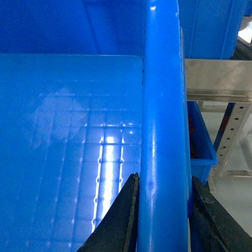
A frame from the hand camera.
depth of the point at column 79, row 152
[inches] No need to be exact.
9
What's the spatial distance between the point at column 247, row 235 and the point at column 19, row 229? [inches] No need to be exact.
9
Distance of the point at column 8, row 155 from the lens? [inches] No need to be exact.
10
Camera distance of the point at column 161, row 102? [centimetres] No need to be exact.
9
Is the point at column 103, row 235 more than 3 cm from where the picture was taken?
Yes
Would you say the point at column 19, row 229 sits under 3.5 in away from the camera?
No
